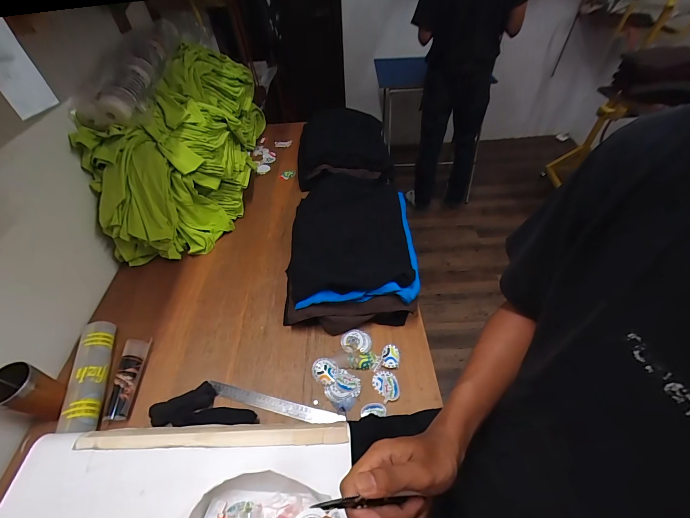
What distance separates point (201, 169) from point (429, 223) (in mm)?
1689

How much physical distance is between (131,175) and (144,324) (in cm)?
40.7

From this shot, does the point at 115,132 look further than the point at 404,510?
Yes

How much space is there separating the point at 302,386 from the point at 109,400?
0.412m

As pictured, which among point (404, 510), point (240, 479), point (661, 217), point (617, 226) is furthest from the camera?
point (240, 479)

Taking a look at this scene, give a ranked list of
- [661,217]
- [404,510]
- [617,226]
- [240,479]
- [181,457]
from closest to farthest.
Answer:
[661,217]
[617,226]
[404,510]
[240,479]
[181,457]

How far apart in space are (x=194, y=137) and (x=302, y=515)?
95.9 centimetres

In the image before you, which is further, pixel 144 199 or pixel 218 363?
pixel 144 199

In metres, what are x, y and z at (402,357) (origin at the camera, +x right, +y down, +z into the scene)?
(0.140, 0.239, 0.743)

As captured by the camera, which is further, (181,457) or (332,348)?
(332,348)

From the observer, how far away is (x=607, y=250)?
25.0 centimetres

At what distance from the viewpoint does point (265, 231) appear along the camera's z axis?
3.406 feet

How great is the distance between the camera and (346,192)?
3.771ft

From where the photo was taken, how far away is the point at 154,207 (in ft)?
2.814

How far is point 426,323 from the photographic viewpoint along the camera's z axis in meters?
1.683

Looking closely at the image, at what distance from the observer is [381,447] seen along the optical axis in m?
0.297

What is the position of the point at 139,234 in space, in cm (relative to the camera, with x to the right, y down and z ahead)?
(-57.7, -7.0, 86.3)

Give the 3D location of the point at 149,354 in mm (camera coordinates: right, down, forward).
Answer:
(-479, 233, 749)

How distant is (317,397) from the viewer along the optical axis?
0.686 metres

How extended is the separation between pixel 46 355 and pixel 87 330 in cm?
29.7

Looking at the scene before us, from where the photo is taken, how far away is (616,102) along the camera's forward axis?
5.079ft

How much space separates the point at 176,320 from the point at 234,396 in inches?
10.55

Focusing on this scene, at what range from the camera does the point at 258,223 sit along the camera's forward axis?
1.056 m
